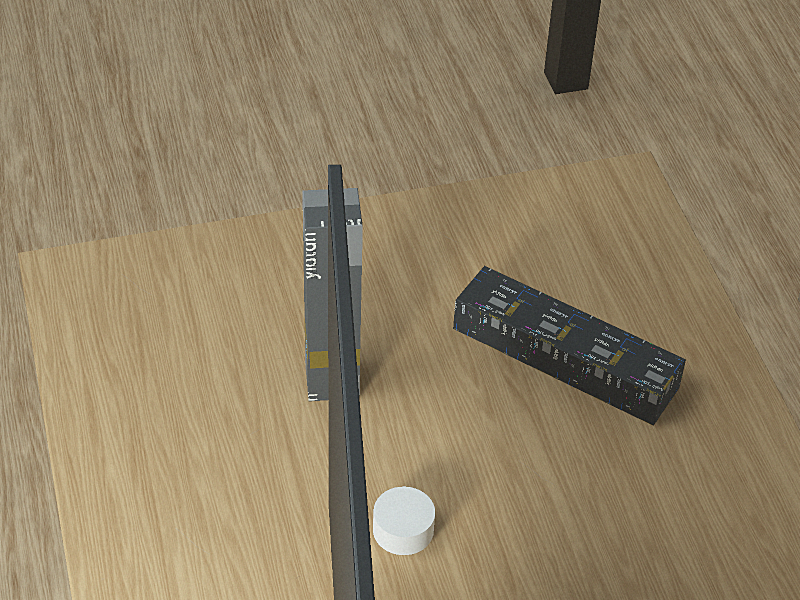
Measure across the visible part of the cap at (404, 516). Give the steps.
Actual size ≈ 5.3 cm
Opposite edges: (404, 487), (404, 554)
Size in pixels = 554 − 487 = 67 px
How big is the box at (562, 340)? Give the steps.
Actual size ≈ 20.1 cm
Opposite edges: (462, 292), (674, 394)
Size in pixels = √((674 − 462)² + (394 − 292)²) = 235 px
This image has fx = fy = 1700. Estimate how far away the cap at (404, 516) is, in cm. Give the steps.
Distance = focal length × actual size / size in pixels = 1700 × 5.3 / 67 = 134.5 cm
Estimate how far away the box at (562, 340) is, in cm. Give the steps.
Distance = focal length × actual size / size in pixels = 1700 × 20.1 / 235 = 145.4 cm
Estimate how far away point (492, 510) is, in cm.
136.7
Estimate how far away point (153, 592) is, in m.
1.305
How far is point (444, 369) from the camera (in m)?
1.467
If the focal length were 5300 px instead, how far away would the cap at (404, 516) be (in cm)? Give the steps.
Distance = focal length × actual size / size in pixels = 5300 × 5.3 / 67 = 419.3 cm
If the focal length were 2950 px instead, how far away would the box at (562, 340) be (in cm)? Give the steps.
Distance = focal length × actual size / size in pixels = 2950 × 20.1 / 235 = 252.3 cm
